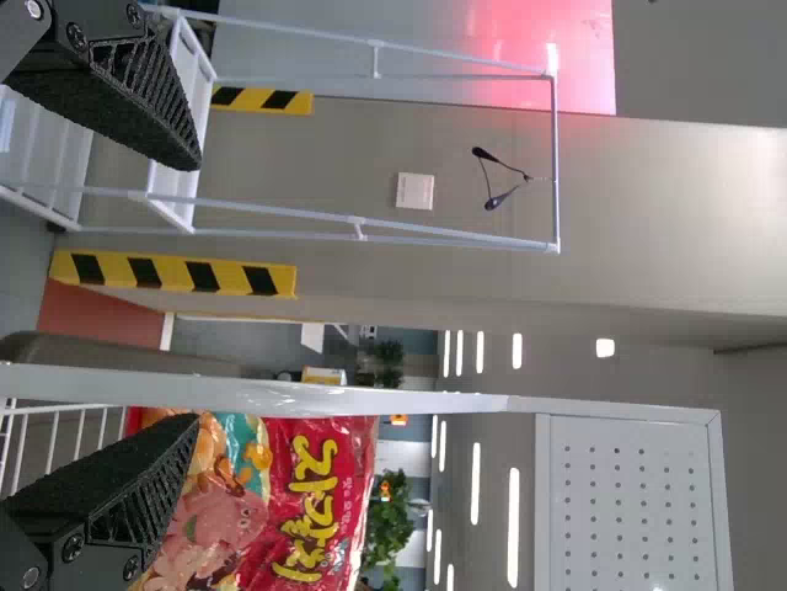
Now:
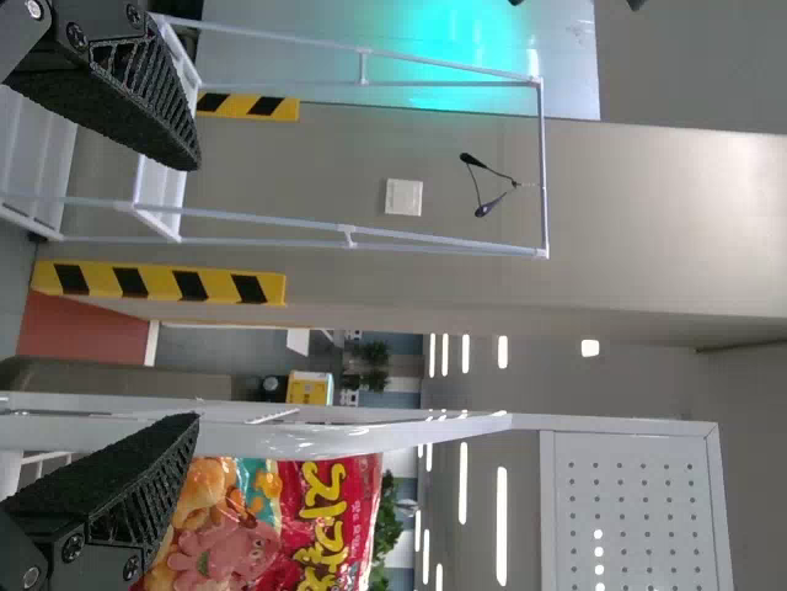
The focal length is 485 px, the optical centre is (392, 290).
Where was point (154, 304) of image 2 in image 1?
[167, 295]
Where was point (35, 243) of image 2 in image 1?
[53, 233]
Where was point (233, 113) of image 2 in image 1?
[247, 107]
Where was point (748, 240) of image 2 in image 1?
[768, 238]
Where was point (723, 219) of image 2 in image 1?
[742, 216]
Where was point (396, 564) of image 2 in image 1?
[407, 563]
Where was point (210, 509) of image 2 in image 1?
[198, 476]
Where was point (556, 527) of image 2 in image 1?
[550, 511]
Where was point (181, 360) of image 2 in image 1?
[196, 351]
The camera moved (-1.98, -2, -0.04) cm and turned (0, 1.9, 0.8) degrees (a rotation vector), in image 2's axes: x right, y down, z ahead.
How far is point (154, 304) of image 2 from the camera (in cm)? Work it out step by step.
Match in image 1: (167, 295)
Lens distortion: small
With the camera's turn undone = (167, 295) rotated by (0, -1.9, -0.8) degrees = (147, 298)
Parallax in x = 147 - 154 = -7 px, too small to triangulate
Estimated depth: about 162.2 cm
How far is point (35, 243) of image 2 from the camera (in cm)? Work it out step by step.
Match in image 1: (53, 233)
Lens distortion: small
With the camera's turn undone = (53, 233) rotated by (0, -1.9, -0.8) degrees = (28, 237)
Parallax in x = 28 - 35 = -7 px, too small to triangulate
Estimated depth: about 149.0 cm
